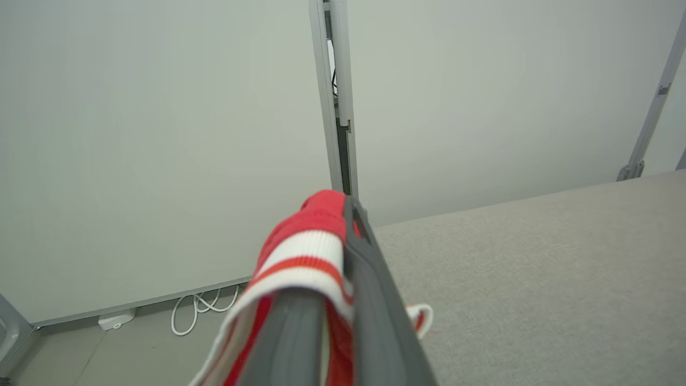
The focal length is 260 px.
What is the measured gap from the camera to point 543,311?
0.954ft

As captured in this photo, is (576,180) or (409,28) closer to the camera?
(409,28)

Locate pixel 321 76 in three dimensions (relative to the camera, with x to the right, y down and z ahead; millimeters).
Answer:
(-43, -256, 587)

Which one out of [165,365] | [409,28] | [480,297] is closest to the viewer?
[480,297]

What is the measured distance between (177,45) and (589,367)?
2.508 feet

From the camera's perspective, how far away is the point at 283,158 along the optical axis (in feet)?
2.12

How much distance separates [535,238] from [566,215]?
112mm

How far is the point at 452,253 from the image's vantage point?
39.5 cm

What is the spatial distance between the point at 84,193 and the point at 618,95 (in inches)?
59.26

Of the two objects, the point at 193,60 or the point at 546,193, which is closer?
the point at 193,60

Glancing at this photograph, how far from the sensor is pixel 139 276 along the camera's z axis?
707 mm

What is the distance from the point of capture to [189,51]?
506 millimetres

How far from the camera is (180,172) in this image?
0.61 metres

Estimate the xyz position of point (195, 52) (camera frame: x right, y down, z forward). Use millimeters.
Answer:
(-288, -275, 509)

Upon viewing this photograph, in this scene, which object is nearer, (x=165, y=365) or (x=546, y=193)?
(x=165, y=365)

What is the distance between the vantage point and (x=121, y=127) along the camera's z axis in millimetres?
537

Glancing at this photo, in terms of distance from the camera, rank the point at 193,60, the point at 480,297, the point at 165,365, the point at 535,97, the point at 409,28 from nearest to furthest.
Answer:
the point at 480,297
the point at 193,60
the point at 409,28
the point at 165,365
the point at 535,97

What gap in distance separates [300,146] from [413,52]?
0.34m

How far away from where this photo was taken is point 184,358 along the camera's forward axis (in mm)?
662

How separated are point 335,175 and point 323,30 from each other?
0.34m

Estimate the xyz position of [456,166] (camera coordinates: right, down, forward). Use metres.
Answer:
(0.340, -0.072, 0.768)

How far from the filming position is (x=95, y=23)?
0.45 m

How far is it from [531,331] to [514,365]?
0.05m
